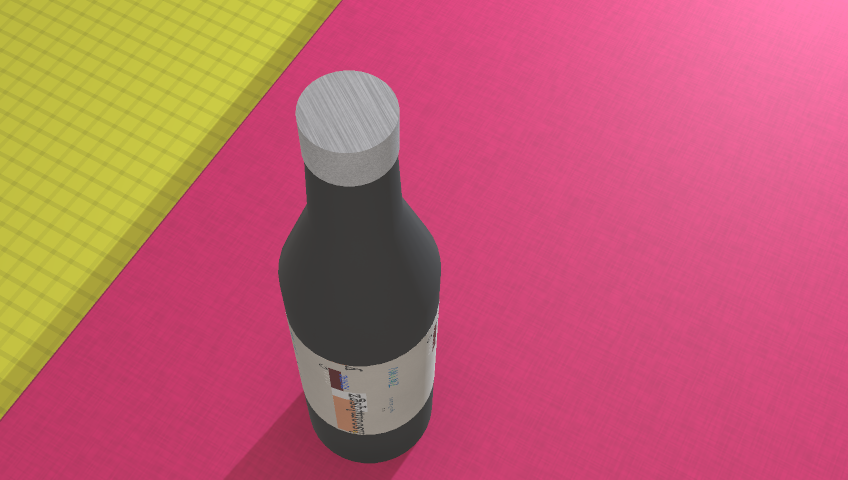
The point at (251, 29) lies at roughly 158.7 centimetres from the camera.
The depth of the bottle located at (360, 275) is 33.6 centimetres.
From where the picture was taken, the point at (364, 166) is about 29.1 centimetres away.
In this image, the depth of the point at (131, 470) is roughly 47.1 centimetres.
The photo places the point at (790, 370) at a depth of 50.3 centimetres.
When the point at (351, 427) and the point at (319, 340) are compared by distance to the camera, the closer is the point at (319, 340).
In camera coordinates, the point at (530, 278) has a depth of 52.7 centimetres.
